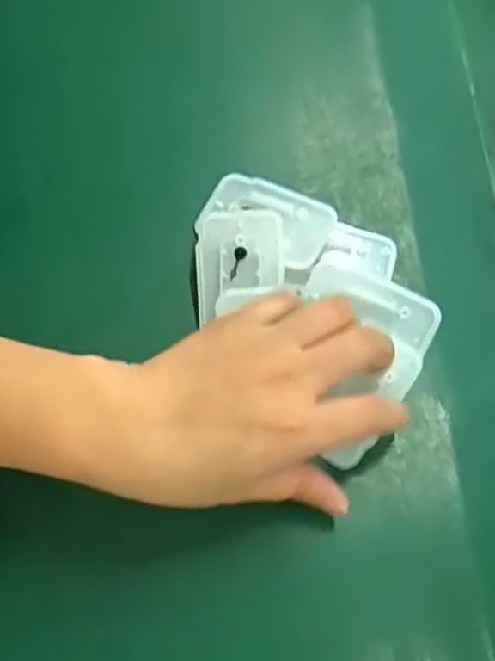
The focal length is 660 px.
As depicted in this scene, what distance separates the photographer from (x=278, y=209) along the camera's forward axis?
0.38 meters

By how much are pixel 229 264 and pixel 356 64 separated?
0.643ft

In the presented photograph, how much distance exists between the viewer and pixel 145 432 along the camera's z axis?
0.26 meters

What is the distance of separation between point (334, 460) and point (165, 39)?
281mm

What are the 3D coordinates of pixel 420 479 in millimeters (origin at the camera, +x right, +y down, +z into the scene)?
(85, 77, 329)

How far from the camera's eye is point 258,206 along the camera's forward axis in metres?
0.38

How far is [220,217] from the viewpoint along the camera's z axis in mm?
374

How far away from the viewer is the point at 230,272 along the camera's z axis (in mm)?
362

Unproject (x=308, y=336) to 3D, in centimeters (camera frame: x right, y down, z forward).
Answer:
(2.5, 0.6, 28.8)

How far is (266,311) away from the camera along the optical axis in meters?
0.30

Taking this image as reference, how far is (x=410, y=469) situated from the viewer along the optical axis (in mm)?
331

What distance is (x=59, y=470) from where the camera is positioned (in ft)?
0.86

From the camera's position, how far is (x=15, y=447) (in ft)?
0.85

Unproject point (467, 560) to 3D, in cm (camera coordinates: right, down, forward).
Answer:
(10.4, 11.1, 30.8)
